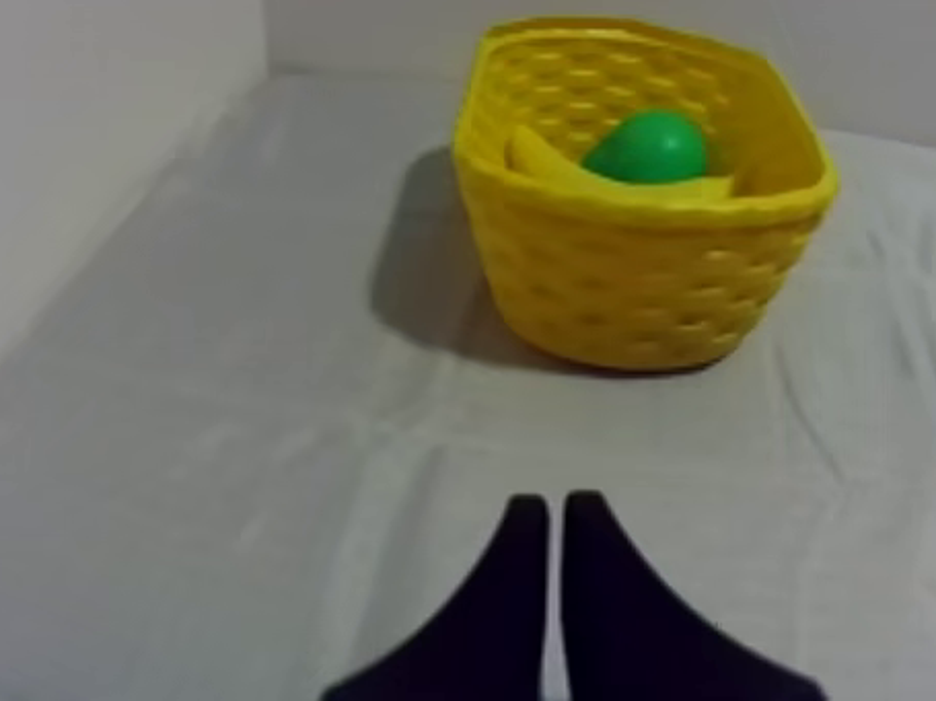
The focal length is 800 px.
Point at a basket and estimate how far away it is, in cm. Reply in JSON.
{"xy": [634, 280], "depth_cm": 37.1}
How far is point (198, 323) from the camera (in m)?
0.449
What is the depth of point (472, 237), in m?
0.509
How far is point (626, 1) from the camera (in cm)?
64.5
